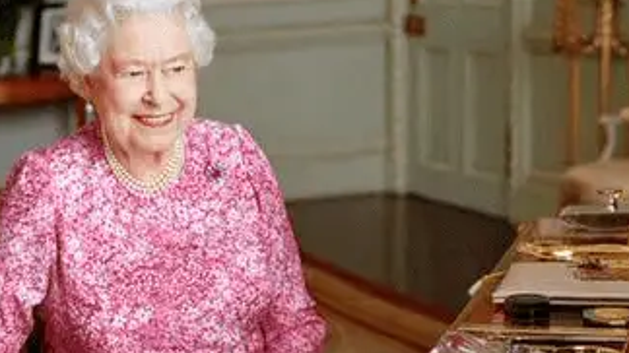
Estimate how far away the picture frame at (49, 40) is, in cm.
742.2
